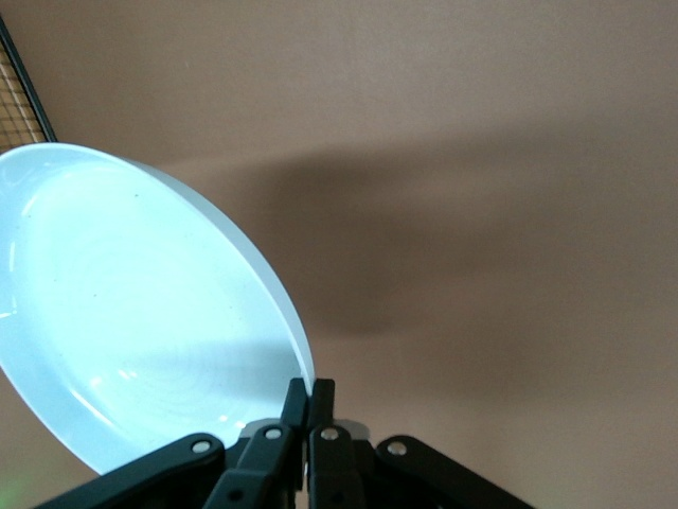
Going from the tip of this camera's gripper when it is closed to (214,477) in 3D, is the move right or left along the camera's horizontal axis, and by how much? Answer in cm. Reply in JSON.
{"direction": "left", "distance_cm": 2.2}

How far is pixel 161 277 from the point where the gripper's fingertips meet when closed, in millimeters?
80

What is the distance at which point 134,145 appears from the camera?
42.4 centimetres

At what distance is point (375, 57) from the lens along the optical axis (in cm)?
35.4

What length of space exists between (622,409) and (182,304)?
18.49 inches

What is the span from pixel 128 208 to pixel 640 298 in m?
0.44

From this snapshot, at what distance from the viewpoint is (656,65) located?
32.0 centimetres

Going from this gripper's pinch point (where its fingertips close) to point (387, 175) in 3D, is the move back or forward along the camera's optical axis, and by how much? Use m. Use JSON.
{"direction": "forward", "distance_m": 0.225}

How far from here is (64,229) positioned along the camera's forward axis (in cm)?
16.5

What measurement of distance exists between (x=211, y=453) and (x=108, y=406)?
0.411 ft

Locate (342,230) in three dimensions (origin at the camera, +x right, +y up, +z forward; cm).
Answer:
(0.1, 2.6, 41.6)

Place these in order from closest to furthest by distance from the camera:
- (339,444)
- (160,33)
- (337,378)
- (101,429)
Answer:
(339,444), (101,429), (160,33), (337,378)

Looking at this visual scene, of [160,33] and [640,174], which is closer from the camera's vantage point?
[640,174]

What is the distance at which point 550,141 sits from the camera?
353mm

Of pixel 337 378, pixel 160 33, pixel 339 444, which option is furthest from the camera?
pixel 337 378

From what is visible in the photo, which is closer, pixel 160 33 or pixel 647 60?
pixel 647 60

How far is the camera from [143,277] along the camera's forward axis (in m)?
0.17

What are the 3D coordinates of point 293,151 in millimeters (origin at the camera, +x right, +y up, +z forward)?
(-46, 101, 396)

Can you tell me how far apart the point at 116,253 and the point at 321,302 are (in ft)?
0.98

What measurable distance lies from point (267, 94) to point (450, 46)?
0.17 metres

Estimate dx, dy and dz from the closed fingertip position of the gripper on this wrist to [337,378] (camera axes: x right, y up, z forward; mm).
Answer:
(6, -83, 318)

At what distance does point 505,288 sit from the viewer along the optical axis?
1.333 feet

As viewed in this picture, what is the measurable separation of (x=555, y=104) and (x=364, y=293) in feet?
0.81

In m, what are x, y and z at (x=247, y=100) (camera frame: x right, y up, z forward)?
(-0.089, 0.147, 0.386)

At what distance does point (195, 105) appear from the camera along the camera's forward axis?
397 millimetres

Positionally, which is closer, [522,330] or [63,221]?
[63,221]

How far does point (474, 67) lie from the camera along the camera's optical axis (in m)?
0.34
